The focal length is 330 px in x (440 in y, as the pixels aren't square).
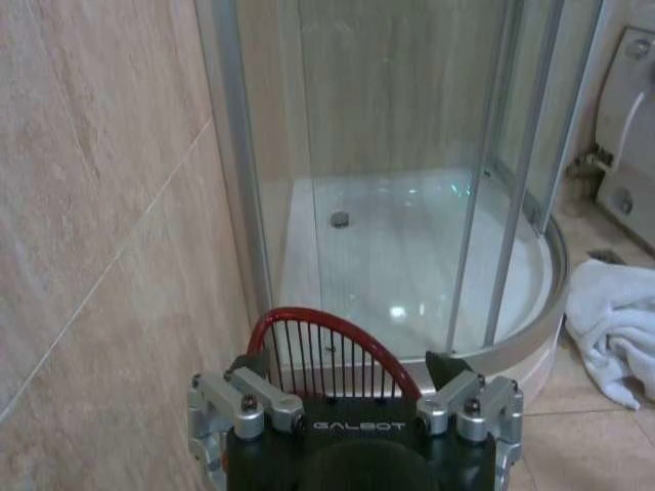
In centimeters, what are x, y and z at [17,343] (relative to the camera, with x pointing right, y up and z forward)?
(-14.3, -3.1, 15.2)

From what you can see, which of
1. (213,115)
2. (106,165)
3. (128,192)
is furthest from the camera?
(213,115)

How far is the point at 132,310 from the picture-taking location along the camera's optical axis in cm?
24.0

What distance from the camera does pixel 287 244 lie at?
59.1 cm

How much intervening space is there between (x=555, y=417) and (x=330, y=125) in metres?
0.81

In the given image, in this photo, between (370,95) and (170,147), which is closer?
(170,147)

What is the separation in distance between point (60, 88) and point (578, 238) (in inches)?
63.73

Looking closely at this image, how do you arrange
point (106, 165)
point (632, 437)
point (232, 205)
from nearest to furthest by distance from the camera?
point (106, 165), point (232, 205), point (632, 437)

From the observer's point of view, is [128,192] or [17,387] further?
[128,192]

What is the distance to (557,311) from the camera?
0.83 meters

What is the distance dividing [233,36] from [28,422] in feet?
1.25

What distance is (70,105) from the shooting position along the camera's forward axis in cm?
18.3

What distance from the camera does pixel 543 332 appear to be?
0.79 m

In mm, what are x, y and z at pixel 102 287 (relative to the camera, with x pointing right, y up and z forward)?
(-142, -17, 207)

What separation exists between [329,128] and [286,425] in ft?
1.54

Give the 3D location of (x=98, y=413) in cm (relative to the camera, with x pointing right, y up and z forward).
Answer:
(-14.1, -7.4, 20.1)

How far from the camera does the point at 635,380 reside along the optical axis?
2.820 feet

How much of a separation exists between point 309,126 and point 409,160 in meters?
0.18

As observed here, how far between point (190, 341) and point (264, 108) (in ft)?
0.87

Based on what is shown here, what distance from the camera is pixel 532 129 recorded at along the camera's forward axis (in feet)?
1.75

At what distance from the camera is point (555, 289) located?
0.87 meters

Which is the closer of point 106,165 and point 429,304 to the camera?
point 106,165

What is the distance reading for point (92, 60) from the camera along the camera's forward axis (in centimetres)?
20.1
